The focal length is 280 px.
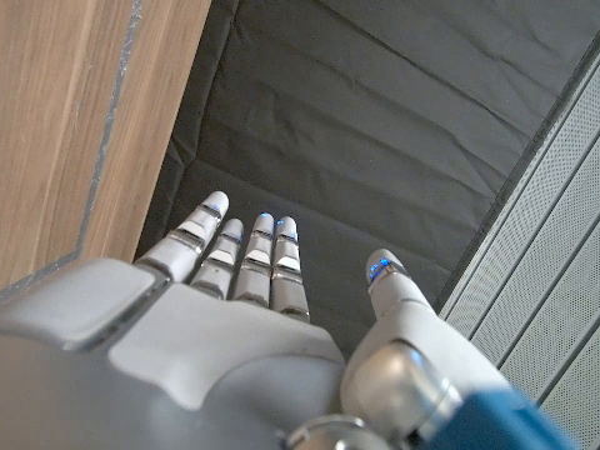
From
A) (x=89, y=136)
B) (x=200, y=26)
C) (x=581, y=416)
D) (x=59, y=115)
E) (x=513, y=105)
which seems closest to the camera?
(x=59, y=115)

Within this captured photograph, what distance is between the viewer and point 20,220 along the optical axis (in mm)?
289

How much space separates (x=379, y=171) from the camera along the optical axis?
27.23 inches

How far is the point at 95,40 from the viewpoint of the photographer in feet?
1.002

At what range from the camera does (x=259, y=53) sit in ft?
2.002

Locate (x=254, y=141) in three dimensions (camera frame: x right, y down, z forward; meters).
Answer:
(-0.106, -0.176, 0.649)

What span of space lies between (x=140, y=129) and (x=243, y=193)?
251 millimetres

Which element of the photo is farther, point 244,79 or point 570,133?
point 570,133

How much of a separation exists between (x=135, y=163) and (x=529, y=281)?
63.93 inches

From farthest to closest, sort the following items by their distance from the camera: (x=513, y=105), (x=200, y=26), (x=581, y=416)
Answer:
(x=581, y=416) → (x=513, y=105) → (x=200, y=26)

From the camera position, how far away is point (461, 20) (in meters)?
0.636

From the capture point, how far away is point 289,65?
621 mm

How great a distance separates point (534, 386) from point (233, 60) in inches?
60.17

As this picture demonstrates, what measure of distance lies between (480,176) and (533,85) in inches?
8.52

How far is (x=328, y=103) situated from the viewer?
0.646 metres

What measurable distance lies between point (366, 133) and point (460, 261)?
42.0 cm

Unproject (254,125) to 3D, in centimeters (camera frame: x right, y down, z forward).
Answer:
(-10.5, -20.8, 64.1)

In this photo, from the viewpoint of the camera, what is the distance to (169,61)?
1.610 ft

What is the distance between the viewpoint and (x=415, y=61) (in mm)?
645

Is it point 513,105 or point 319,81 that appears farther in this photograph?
point 513,105

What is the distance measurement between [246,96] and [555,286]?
143.0 cm

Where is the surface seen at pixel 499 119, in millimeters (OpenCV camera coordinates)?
(479, -234, 693)
